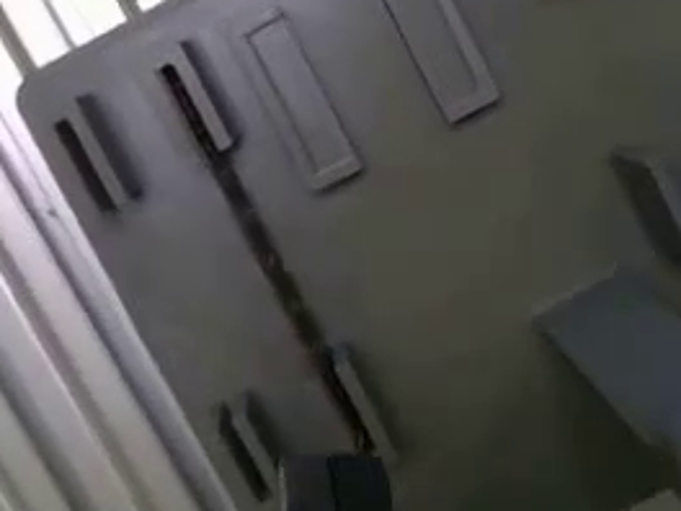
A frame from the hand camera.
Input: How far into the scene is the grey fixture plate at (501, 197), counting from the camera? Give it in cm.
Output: Around 32.8 cm.
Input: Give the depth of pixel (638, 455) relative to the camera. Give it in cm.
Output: Around 34.9 cm.
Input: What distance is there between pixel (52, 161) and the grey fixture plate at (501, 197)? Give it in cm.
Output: Around 14.3 cm.
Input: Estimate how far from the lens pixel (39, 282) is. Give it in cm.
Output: Around 33.6 cm.
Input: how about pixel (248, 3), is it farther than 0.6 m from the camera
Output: No.
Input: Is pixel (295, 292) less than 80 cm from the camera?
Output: Yes.
